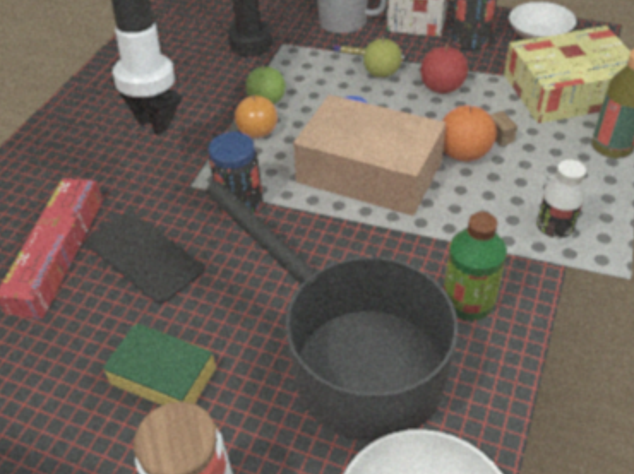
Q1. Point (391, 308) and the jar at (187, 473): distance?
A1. 34.3 centimeters

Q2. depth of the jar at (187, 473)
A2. 56.3 centimeters

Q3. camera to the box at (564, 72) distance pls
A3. 104.6 centimeters

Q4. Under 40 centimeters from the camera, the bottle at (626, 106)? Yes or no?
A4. No

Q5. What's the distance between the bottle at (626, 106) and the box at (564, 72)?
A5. 12.8 centimeters

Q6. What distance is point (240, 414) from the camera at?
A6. 76.4 centimeters

